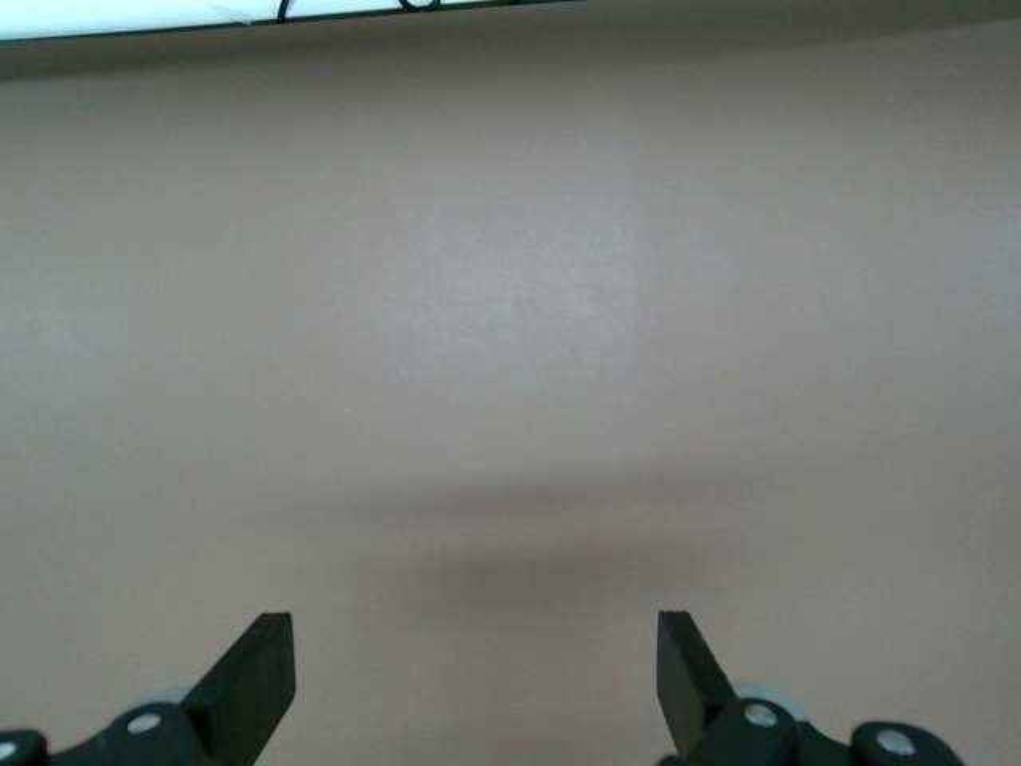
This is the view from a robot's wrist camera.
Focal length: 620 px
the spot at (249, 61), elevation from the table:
0 in
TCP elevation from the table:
16 in
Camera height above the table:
22 in
